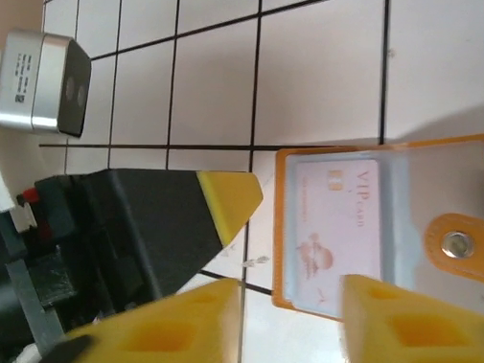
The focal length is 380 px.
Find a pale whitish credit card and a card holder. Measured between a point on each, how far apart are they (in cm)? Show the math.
Pale whitish credit card: pixel (337, 216), depth ≈ 22.4 cm
Card holder: pixel (450, 192), depth ≈ 19.4 cm
Offset in the image plane ≈ 5.7 cm
Depth offset = 22.4 - 19.4 = 3.0 cm
Distance = √(offset in the image plane² + depth offset²) = √(5.7² + 3.0²) = 6.4 cm
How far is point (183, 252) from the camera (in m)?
0.159
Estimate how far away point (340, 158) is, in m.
0.228
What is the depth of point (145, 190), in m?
0.155
